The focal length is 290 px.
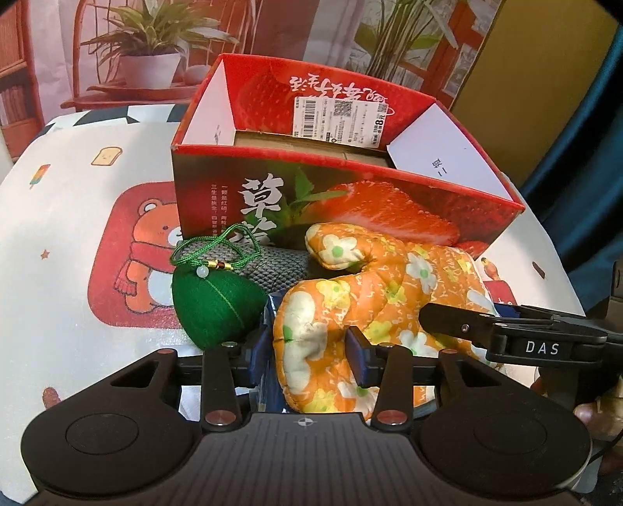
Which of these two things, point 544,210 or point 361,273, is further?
point 544,210

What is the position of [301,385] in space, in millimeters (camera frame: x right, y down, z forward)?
(-2, 61, 136)

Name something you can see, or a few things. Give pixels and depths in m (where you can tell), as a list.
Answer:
- orange flowered oven mitt [389, 288]: 0.189 m
- green string-wrapped pouch [214, 304]
- blue packet [269, 308]
- red strawberry box [351, 195]: 0.196 m

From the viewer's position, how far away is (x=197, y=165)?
6.44 inches

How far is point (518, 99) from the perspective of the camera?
522mm

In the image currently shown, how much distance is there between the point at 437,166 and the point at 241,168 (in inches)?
10.35

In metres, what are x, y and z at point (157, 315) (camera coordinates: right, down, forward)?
(-0.122, 0.044, 0.218)

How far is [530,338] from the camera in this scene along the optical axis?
0.419ft

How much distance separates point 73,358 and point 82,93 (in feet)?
2.066

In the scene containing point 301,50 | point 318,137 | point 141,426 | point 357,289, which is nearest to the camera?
point 141,426

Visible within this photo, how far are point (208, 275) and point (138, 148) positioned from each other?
27.5 centimetres

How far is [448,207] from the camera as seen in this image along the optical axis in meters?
0.212

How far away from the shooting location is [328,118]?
362 millimetres

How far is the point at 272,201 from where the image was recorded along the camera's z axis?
0.638 feet

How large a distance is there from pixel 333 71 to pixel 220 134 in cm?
16.8

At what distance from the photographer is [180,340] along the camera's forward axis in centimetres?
21.1

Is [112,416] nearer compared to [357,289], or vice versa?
[112,416]

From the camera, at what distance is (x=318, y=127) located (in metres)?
0.373
